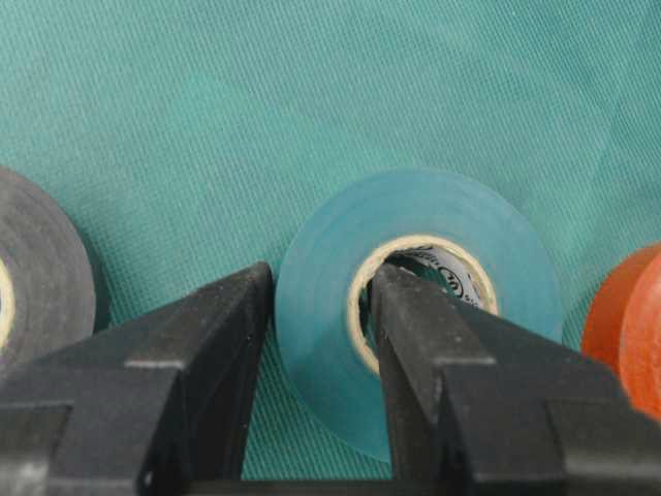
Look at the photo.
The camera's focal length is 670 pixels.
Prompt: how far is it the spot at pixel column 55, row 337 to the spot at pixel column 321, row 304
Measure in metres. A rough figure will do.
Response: 0.06m or so.

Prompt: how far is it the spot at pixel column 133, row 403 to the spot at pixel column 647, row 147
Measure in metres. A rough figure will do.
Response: 0.17m or so.

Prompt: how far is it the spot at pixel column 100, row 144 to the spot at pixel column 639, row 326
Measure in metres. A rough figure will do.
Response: 0.14m or so.

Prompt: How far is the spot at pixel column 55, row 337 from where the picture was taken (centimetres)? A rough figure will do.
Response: 15cm or so.

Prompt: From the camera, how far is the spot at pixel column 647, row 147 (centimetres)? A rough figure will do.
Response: Somewhere near 20cm.

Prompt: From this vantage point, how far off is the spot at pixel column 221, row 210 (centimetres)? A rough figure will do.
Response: It's 17cm away.

